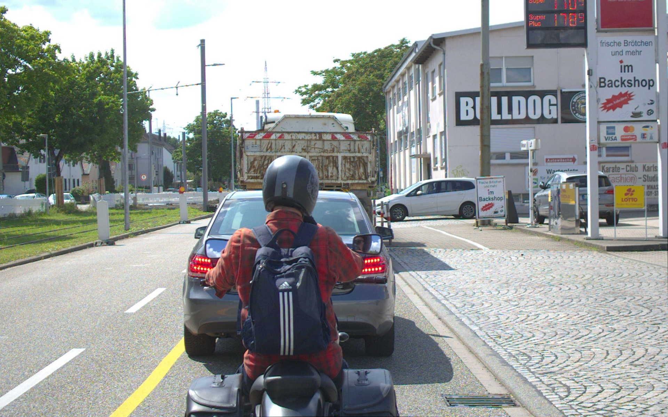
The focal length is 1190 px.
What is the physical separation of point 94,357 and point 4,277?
10.3 m

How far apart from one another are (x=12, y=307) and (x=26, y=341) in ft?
11.5

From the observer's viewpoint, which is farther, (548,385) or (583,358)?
(583,358)

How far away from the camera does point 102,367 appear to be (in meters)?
10.1

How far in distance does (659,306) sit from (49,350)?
22.3ft

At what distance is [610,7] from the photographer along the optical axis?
25470mm

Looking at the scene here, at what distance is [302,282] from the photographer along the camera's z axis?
4.68 m

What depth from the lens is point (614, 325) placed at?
39.6 ft

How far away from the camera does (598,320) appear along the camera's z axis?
41.1ft

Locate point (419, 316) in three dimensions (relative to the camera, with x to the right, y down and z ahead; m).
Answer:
(1.01, 1.29, 13.77)

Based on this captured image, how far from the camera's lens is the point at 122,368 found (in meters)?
10.1

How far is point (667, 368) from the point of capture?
9425 mm

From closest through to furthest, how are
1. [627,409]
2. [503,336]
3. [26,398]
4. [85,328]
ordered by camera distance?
1. [627,409]
2. [26,398]
3. [503,336]
4. [85,328]

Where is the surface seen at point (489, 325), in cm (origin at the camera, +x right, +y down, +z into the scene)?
(167, 127, 1256)

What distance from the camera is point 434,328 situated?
12.8 m

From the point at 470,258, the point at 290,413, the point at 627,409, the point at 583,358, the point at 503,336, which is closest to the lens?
the point at 290,413

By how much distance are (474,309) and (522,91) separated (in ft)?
120

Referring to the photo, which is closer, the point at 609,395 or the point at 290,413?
the point at 290,413

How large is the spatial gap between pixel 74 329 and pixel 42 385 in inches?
134

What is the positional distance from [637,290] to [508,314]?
9.36 ft

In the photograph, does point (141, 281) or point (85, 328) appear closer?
point (85, 328)

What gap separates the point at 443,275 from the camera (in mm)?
18971

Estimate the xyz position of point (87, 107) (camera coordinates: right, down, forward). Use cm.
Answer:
(-1512, -592, 7369)
